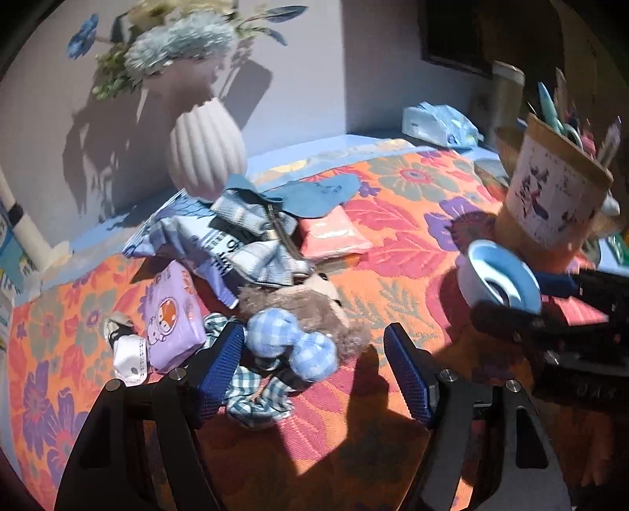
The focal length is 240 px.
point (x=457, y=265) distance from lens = 7 inches
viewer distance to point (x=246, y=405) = 4 inches
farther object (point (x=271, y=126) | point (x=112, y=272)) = Point (x=271, y=126)
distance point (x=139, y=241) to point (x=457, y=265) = 10 inches
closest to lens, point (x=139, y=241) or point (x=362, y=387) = Point (x=362, y=387)
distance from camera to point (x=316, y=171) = 11 inches
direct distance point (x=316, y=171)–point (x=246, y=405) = 10 inches
